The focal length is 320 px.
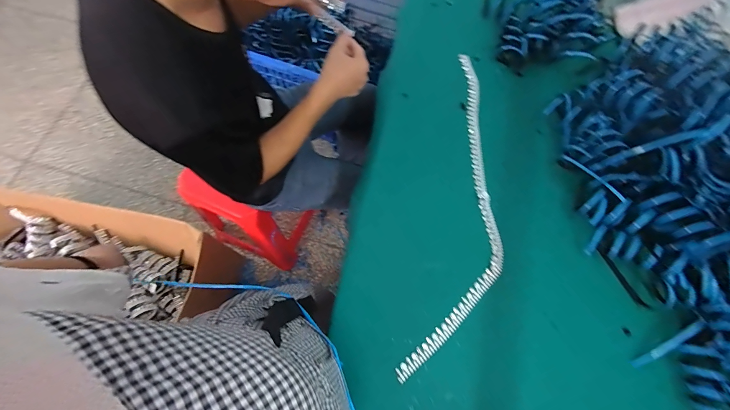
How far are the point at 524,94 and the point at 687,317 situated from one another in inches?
20.01

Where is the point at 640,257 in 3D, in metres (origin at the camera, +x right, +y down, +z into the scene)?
(0.470, 0.090, 0.546)

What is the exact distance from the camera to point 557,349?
54.8cm

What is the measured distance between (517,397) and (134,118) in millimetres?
718

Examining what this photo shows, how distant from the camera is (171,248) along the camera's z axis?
3.344 ft

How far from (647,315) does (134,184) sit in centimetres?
176.1

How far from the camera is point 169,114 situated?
0.441 meters

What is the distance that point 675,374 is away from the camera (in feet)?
1.691

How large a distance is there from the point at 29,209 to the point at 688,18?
1.948 metres

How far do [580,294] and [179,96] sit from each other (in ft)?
2.407

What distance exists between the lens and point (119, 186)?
1.411 m

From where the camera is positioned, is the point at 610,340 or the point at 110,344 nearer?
the point at 110,344

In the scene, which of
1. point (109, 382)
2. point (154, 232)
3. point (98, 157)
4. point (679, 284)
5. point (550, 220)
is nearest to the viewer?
point (109, 382)

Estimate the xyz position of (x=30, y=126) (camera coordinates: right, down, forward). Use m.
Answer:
(-1.585, -0.374, 1.516)

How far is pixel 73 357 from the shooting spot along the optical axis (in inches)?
6.14

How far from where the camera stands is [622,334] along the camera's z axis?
54.9 cm

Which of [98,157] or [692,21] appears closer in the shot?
[692,21]

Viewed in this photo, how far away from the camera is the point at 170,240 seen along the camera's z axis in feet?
3.197

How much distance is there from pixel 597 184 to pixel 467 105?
0.978 ft

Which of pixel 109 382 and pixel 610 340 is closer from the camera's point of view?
pixel 109 382

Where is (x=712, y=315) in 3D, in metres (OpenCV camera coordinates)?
(0.547, 0.174, 0.504)

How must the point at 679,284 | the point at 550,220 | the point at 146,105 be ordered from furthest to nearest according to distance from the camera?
1. the point at 550,220
2. the point at 679,284
3. the point at 146,105

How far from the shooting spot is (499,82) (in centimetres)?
74.8
